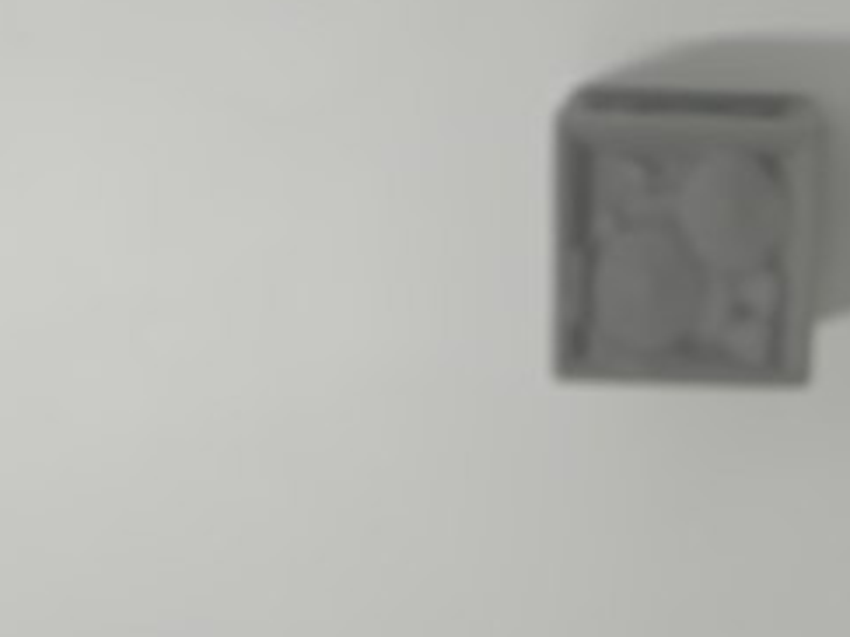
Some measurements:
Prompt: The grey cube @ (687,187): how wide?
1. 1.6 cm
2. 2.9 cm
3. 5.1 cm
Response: 3

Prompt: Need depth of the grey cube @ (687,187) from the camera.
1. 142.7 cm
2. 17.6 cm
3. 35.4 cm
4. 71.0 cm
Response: 3

